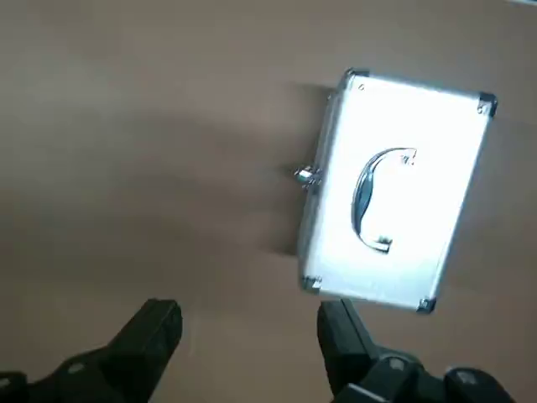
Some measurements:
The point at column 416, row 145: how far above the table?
13cm.
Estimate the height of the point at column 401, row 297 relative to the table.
13cm.
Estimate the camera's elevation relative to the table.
51cm.
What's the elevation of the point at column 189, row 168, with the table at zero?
0cm.
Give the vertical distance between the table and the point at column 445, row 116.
12cm.
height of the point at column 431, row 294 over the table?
14cm.
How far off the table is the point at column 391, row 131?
13cm.
